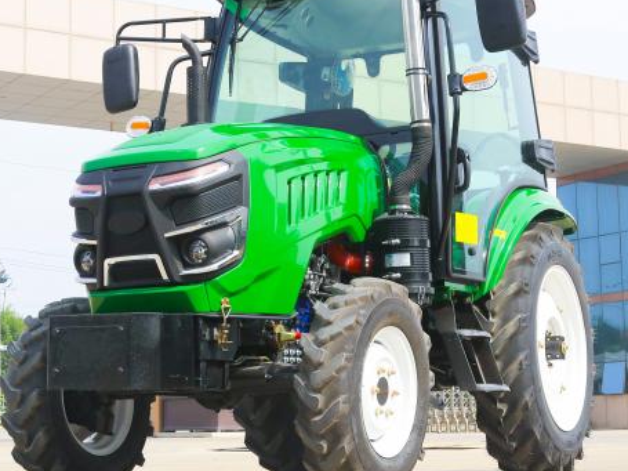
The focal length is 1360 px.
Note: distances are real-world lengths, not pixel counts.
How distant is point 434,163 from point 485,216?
1.87ft

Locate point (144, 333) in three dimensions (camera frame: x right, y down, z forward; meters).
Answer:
(-0.85, 0.49, 6.81)

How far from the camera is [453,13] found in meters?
8.58

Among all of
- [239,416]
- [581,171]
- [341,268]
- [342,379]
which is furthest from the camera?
[581,171]

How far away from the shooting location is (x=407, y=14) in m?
7.87

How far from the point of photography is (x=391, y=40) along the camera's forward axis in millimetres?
8234

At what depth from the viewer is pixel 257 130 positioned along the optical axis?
7.36 m

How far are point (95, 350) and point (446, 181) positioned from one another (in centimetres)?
244

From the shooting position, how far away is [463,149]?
8.39 metres

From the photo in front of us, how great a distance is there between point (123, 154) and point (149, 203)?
390mm

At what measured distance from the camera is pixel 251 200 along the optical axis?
6968 mm

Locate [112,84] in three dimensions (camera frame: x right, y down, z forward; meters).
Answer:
(-1.23, -0.92, 8.30)

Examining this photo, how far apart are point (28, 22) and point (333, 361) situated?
19.0 meters

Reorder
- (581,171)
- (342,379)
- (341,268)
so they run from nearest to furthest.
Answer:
(342,379)
(341,268)
(581,171)

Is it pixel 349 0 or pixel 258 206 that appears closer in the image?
pixel 258 206

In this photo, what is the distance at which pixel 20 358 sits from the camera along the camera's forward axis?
7.63m

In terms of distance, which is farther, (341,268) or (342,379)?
(341,268)

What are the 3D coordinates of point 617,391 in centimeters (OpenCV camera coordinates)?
(856, 440, 3840)

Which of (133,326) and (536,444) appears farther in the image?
(536,444)

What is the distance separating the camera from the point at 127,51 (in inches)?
324

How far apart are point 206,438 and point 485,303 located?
71.4 ft

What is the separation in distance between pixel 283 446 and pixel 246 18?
121 inches

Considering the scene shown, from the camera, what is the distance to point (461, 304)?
8.69 meters
